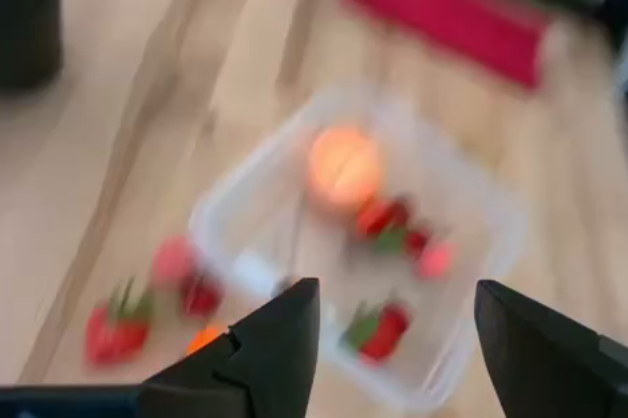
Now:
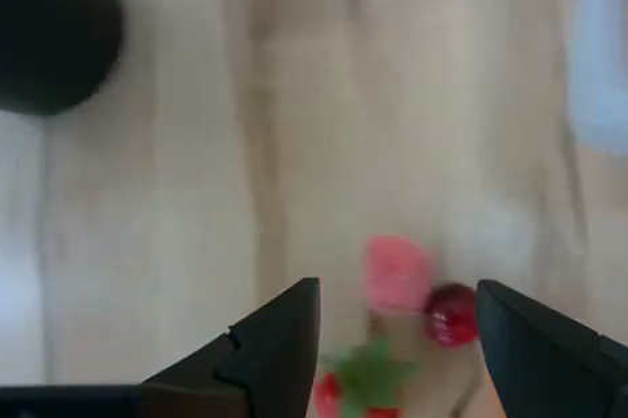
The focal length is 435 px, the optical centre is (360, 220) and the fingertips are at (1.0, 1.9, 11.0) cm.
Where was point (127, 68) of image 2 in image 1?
[52, 89]
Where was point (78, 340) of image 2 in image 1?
out of view
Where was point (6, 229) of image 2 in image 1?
out of view
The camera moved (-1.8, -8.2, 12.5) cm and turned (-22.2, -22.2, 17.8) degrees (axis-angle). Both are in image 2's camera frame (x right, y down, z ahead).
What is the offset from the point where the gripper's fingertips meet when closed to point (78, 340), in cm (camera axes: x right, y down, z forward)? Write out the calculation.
Match in image 1: out of view, so can't triangulate
Depth by eye: about 20.2 cm
Right of the camera = (x - centre x) * depth / focal length = (78 - 360) * 20.2 / 435 = -13.1 cm
Down from the camera = (y - centre y) * depth / focal length = (340 - 220) * 20.2 / 435 = 5.6 cm
Offset = (right, down, depth) - fingertips = (-13.1, 5.6, 20.2) - (1.0, 1.9, 11.0) = (-14.1, 3.7, 9.2) cm
Between the fingers? no
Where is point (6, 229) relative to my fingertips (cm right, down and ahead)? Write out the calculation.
Match in image 1: out of view, so can't triangulate
Depth by eye: about 21.4 cm
Right of the camera: about -17.7 cm
Down from the camera: about 0.4 cm
Offset = (right, down, depth) - fingertips = (-17.7, 0.4, 21.4) - (1.0, 1.9, 11.0) = (-18.7, -1.5, 10.4) cm
Between the fingers? no
